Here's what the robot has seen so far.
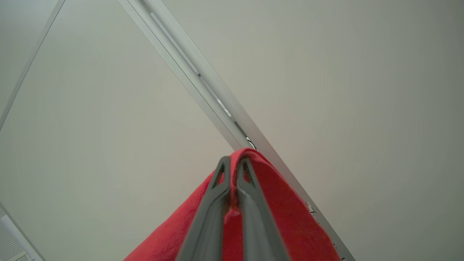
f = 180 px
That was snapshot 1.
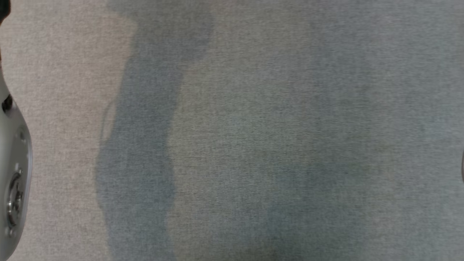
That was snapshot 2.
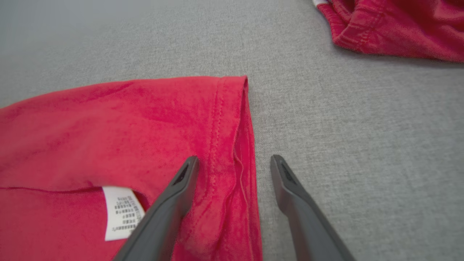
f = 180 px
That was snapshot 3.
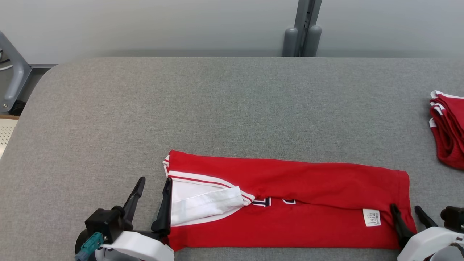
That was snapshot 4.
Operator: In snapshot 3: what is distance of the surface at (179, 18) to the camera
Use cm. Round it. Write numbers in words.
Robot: twenty-two centimetres
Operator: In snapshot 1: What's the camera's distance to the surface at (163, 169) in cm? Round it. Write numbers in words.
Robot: forty-two centimetres
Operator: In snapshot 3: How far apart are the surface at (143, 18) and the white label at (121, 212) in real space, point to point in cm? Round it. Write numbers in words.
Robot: twenty-seven centimetres
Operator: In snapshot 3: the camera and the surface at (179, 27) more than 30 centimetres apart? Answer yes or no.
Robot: no
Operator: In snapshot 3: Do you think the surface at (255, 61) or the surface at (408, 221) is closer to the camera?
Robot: the surface at (408, 221)
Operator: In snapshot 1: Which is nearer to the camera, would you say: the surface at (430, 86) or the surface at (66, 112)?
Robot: the surface at (430, 86)
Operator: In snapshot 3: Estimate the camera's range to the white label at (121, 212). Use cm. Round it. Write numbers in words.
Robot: ten centimetres
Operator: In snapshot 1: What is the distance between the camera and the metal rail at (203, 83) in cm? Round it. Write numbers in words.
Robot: thirty-seven centimetres
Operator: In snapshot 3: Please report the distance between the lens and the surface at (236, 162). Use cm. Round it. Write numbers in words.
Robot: ten centimetres
